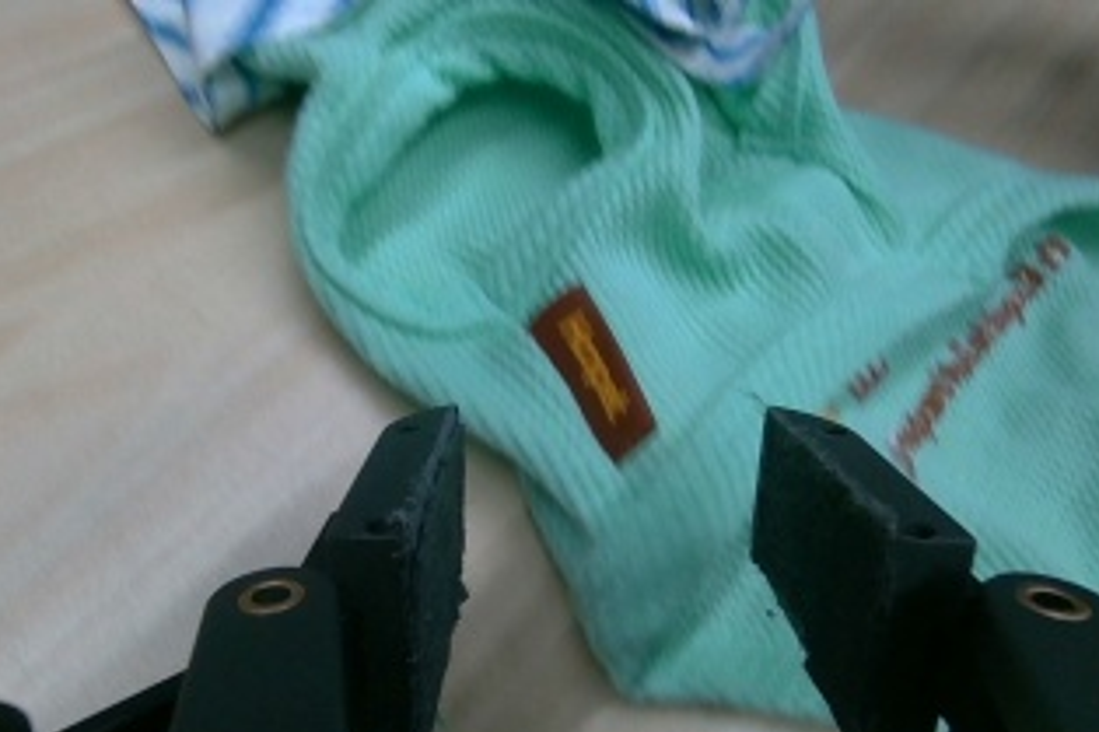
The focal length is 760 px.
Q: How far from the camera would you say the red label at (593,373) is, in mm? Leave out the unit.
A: 135
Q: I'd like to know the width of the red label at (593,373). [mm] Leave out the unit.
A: 11
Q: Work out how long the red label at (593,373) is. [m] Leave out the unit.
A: 0.030
